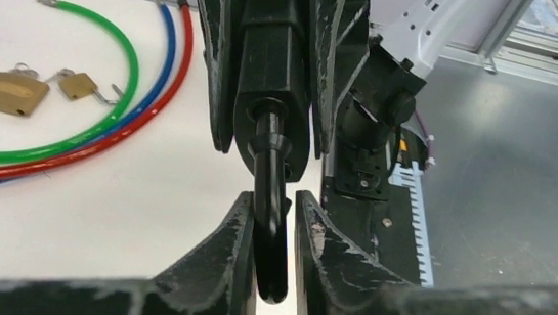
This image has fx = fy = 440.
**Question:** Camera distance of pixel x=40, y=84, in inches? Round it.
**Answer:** 21 in

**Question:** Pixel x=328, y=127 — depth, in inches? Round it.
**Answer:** 6 in

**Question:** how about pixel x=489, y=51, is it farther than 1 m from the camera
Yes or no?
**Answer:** No

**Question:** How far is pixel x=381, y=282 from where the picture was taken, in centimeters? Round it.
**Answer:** 7 cm

